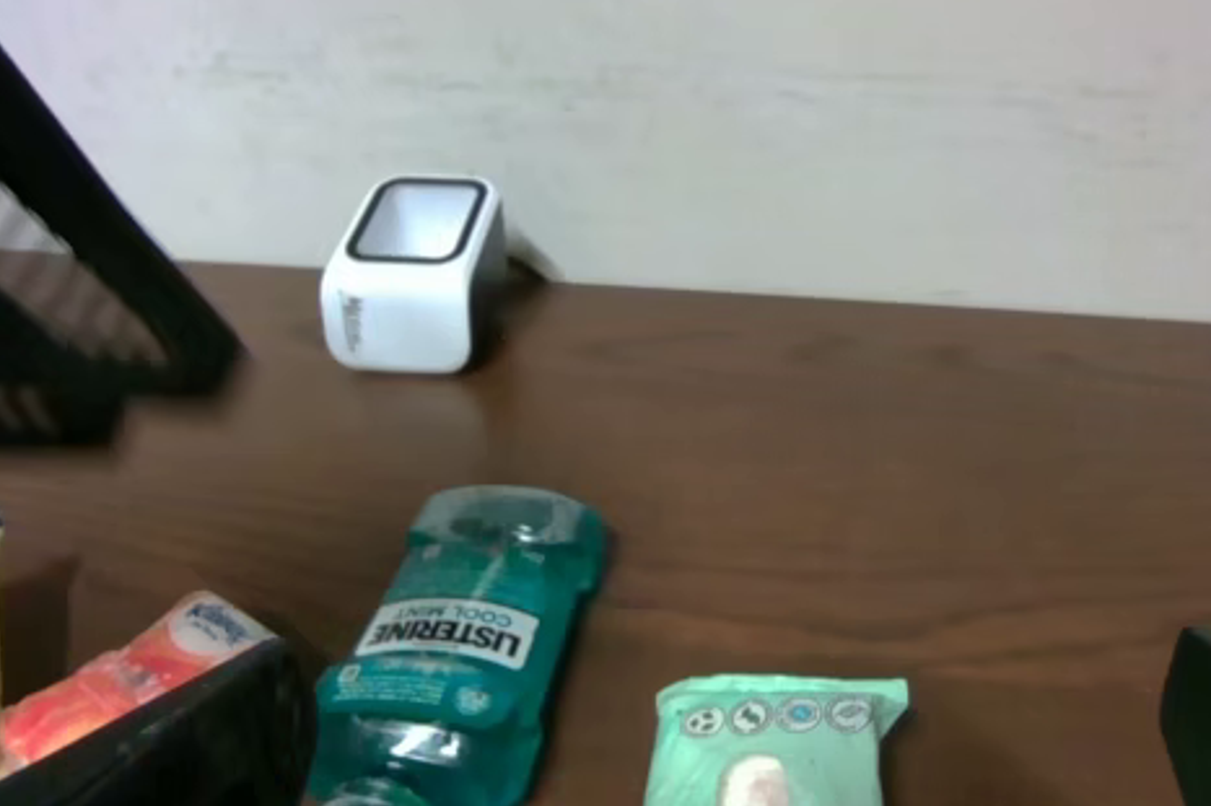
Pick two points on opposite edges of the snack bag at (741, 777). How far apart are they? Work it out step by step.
Physical size ≈ 6.5 cm
Endpoints: (649, 777), (877, 777)
Size in pixels = 877 − 649 = 228 px
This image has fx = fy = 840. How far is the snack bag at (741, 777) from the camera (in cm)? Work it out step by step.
Distance = focal length × physical size / size in pixels = 840 × 6.5 / 228 = 23.9 cm
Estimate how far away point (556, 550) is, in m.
0.317
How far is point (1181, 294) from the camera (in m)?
0.580
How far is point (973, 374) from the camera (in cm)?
51.4
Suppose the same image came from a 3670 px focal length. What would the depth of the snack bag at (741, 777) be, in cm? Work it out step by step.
Distance = focal length × physical size / size in pixels = 3670 × 6.5 / 228 = 104.6 cm
